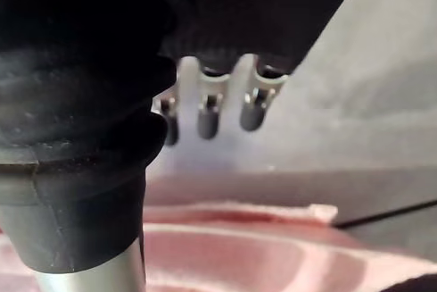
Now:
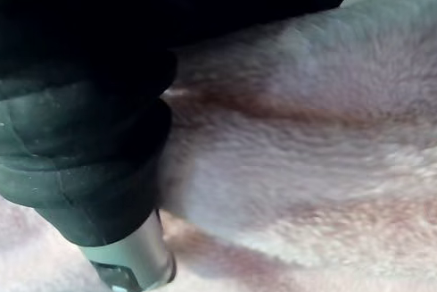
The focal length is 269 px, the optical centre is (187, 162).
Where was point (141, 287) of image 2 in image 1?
on the gripper
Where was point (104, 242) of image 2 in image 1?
on the gripper
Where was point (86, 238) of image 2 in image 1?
on the gripper
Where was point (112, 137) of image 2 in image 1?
on the gripper
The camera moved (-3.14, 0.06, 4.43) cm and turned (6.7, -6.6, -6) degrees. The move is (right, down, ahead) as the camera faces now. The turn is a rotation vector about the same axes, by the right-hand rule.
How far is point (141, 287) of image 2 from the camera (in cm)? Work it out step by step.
Match in image 1: it moves with the camera, so can't triangulate
Depth by eye: about 8.4 cm
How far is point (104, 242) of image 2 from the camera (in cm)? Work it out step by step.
Match in image 1: it moves with the camera, so can't triangulate
Depth by eye: about 6.9 cm
